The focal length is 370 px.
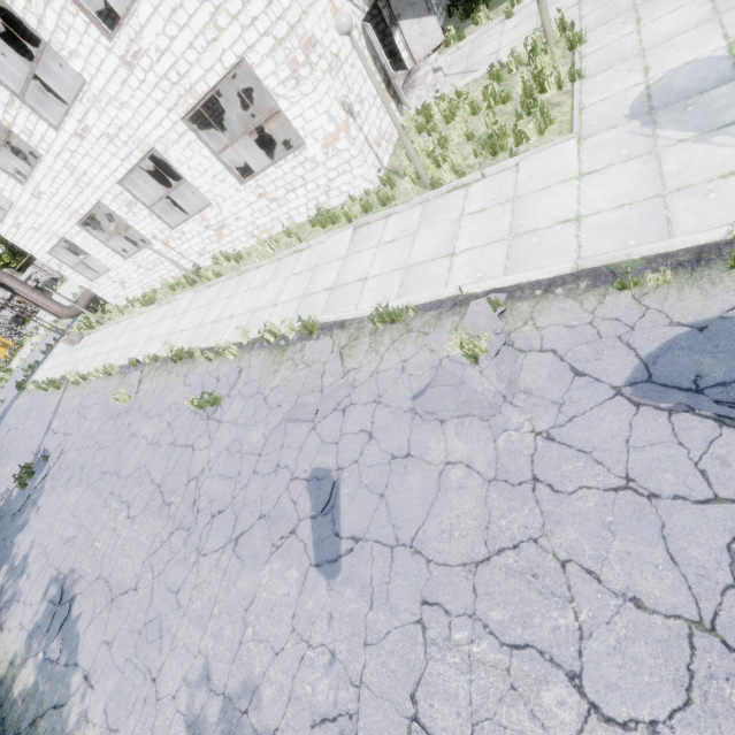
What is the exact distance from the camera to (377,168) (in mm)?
10089

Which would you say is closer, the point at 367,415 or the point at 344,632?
the point at 344,632

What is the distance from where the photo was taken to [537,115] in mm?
6807

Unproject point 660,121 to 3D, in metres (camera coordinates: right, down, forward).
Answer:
(4.45, -3.74, 5.60)

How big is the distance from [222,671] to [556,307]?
21.4 feet

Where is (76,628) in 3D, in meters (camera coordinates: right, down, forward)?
(-5.64, 5.06, 7.11)

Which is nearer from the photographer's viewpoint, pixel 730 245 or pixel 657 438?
pixel 657 438

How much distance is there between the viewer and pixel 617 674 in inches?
113

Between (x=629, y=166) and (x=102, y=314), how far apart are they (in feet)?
86.8

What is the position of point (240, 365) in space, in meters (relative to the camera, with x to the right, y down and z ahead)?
(-3.11, -0.05, 9.03)

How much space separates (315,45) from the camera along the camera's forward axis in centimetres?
842

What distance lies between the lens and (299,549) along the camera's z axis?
5165mm

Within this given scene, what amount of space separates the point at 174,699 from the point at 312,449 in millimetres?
3775

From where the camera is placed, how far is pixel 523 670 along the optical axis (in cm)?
318

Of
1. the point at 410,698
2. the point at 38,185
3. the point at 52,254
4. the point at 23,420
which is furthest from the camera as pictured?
the point at 23,420

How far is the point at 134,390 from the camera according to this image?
40.4 feet

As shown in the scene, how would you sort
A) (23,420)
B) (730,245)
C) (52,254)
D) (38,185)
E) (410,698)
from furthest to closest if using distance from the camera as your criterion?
1. (23,420)
2. (52,254)
3. (38,185)
4. (730,245)
5. (410,698)

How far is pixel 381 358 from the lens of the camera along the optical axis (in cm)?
631

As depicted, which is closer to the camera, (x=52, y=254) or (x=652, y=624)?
(x=652, y=624)

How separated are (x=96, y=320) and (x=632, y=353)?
24674 millimetres

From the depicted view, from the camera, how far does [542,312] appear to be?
4.99 m

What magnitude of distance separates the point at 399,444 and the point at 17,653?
383 inches

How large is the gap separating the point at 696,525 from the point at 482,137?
835 cm
